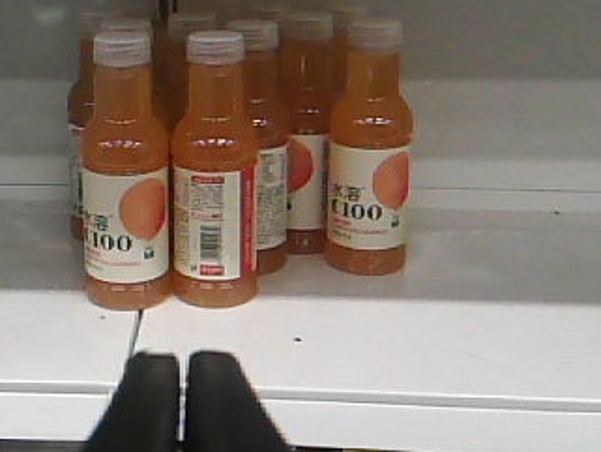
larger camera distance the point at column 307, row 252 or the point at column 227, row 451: The point at column 307, row 252
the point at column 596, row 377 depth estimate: 61.7 centimeters
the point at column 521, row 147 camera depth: 88.8 centimeters
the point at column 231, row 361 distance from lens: 11.3 centimeters
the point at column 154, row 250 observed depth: 66.1 centimeters
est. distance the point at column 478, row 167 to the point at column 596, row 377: 31.4 centimeters
